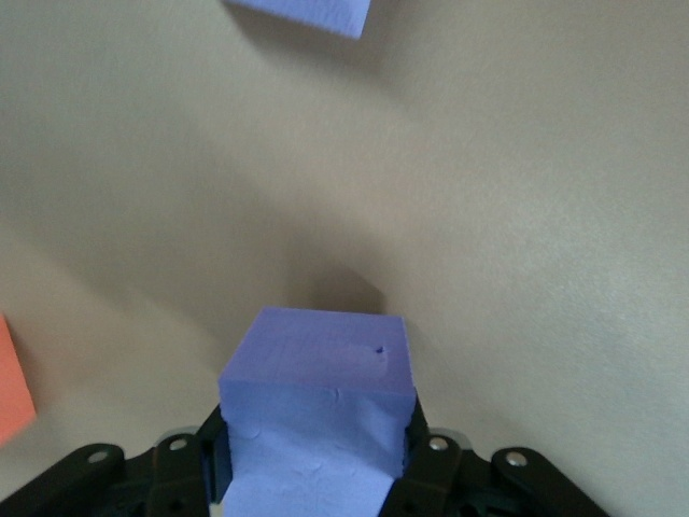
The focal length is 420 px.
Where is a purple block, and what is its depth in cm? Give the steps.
Position in the image: (319, 393)
Edge pixels: (222, 412), (411, 412)
Apparent size = 411 - 222 = 189 px
True size: about 5.6 cm
Distance from the camera = focal length * true size / apparent size = 420 * 5.6 / 189 = 12.4 cm
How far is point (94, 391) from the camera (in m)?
0.22
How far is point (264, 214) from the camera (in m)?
0.18
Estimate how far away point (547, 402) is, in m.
0.19
